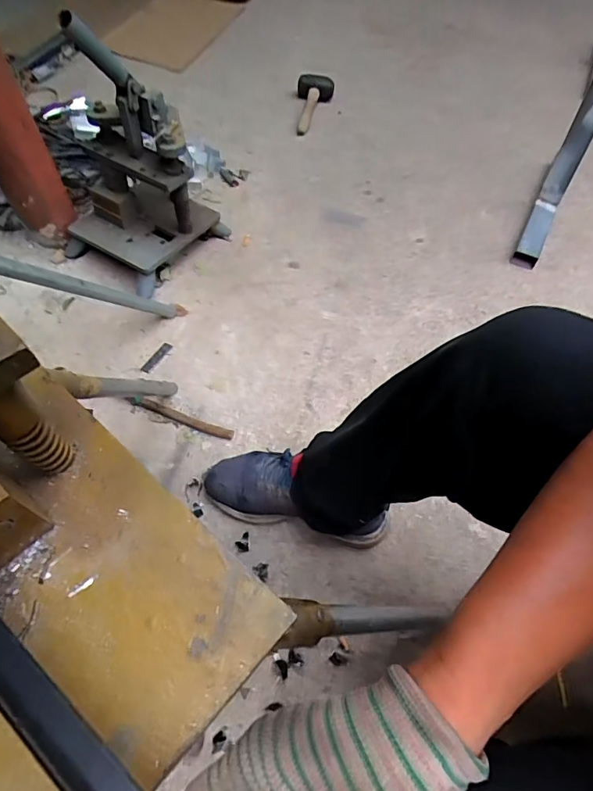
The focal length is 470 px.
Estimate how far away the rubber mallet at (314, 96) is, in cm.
135.3
